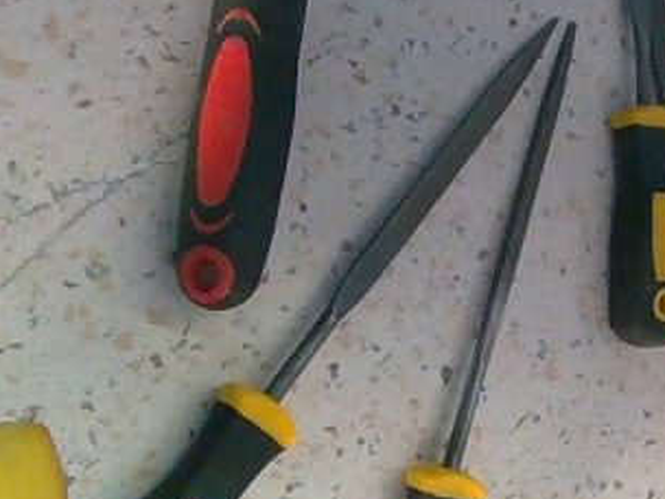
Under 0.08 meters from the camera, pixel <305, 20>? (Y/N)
N
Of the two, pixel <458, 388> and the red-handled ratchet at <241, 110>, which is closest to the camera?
The red-handled ratchet at <241, 110>
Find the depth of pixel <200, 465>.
0.165 meters
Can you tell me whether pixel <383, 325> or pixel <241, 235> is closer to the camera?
Pixel <241, 235>
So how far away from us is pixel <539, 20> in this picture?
0.204 meters
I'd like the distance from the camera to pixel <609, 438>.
0.216 meters
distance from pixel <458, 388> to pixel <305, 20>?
0.090 meters
